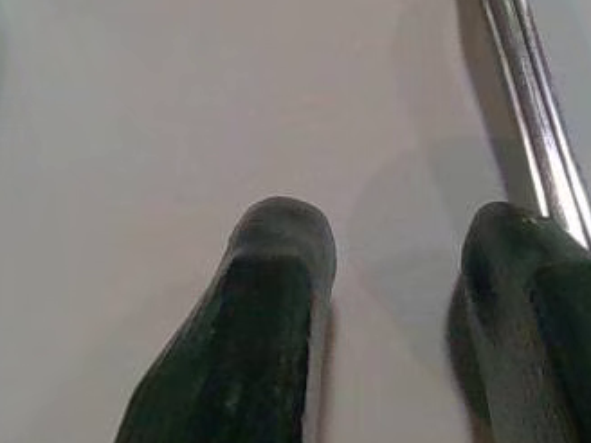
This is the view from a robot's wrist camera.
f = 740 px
(1) Say the depth of point column 337, row 361.
Solution: 11.2 centimetres
(2) Find which of the fork at column 496, row 11 and point column 245, row 17 lies farther from the camera.
Solution: point column 245, row 17
(3) Depth reading at point column 53, row 18?
Solution: 18.1 centimetres
(4) Point column 157, row 72 is less than 40 centimetres from camera, true? True or false?
Solution: true
(5) I want to know how far point column 447, row 144 is from the camera.
Solution: 11.3 centimetres
(6) Estimate depth: point column 424, row 265.
Solution: 10.9 centimetres
(7) Tell me how far it is between the fork at column 496, row 11 and point column 38, row 348.
Solution: 10.4 centimetres
(8) How far away from the viewer does point column 38, row 348 sit?
Solution: 14.6 centimetres
